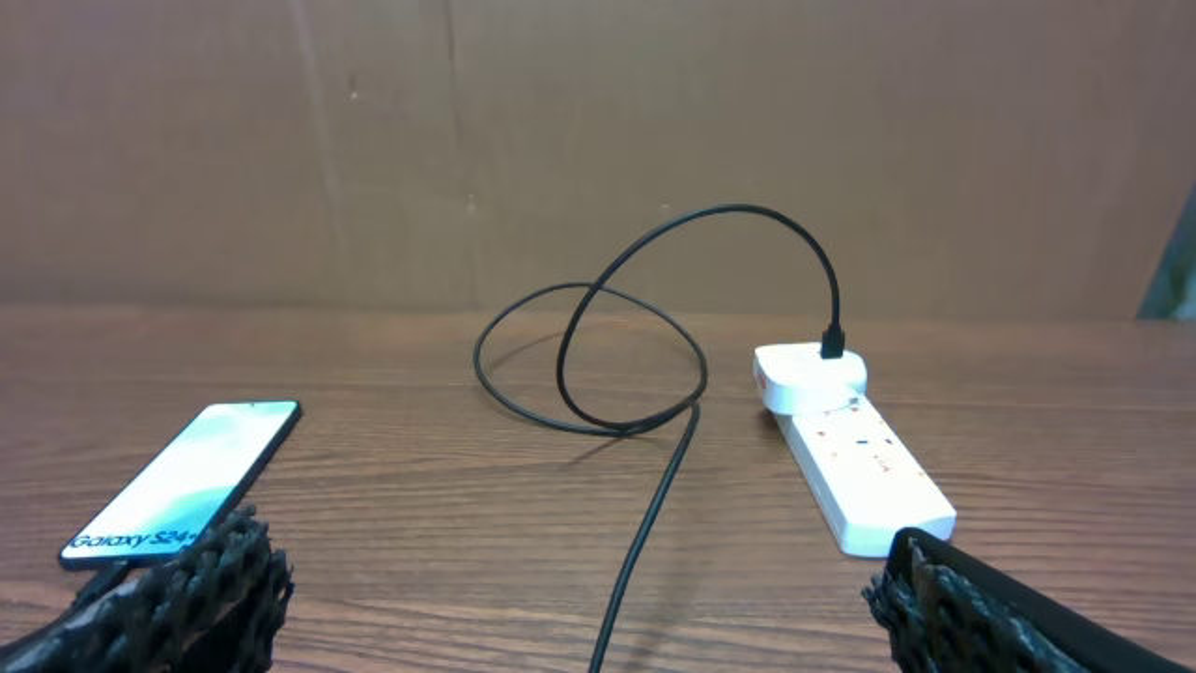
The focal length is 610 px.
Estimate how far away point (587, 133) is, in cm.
56.6
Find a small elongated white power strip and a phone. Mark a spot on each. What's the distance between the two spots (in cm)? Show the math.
Small elongated white power strip: at (879, 496), depth ≈ 33.5 cm
Phone: at (193, 483), depth ≈ 38.4 cm
Offset in the image plane ≈ 41.3 cm
Depth offset = 38.4 - 33.5 = 4.9 cm
Distance = √(offset in the image plane² + depth offset²) = √(41.3² + 4.9²) = 41.6 cm
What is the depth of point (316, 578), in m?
0.32
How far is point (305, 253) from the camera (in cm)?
64.8
